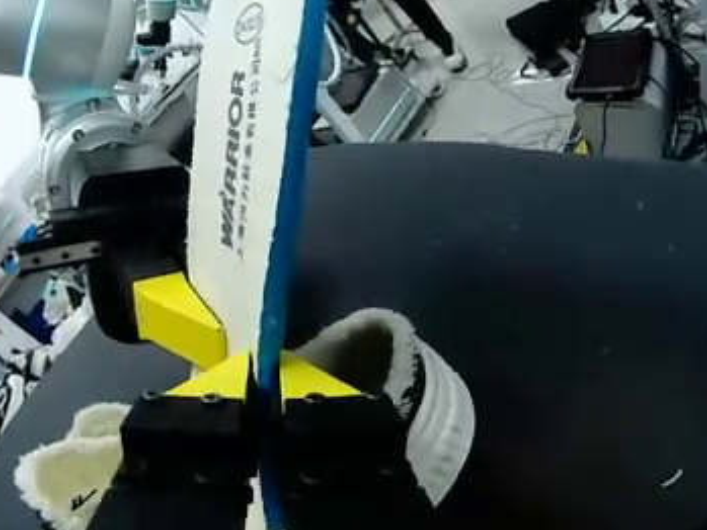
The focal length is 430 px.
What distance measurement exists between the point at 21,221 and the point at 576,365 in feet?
15.175

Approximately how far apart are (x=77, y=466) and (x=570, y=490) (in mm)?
164

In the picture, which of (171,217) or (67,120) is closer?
(171,217)

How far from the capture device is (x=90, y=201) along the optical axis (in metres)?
0.183

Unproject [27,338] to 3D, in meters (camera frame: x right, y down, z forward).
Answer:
(-2.700, 0.753, 2.843)

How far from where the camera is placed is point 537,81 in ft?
4.974

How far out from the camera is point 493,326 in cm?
18.4

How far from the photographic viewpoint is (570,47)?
148.0 centimetres

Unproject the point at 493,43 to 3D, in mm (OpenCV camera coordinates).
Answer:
(766, -1081, 1900)

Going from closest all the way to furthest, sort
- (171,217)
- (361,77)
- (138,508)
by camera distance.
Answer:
1. (138,508)
2. (171,217)
3. (361,77)

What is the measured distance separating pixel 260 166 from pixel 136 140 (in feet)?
0.671

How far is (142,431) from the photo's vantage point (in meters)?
0.070

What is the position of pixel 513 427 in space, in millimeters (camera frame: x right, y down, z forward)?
(63, 63, 149)

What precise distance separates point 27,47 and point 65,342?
1.145 metres

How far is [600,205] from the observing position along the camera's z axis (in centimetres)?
18.0

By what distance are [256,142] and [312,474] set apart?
0.242 ft

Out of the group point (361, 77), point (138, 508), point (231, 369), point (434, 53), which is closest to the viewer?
point (138, 508)

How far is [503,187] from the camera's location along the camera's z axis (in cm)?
23.0

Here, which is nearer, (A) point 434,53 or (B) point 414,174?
(B) point 414,174

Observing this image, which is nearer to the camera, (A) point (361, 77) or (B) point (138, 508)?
(B) point (138, 508)

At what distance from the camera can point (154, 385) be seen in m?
0.314

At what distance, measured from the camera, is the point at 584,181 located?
194mm

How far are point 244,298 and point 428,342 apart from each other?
11.7cm
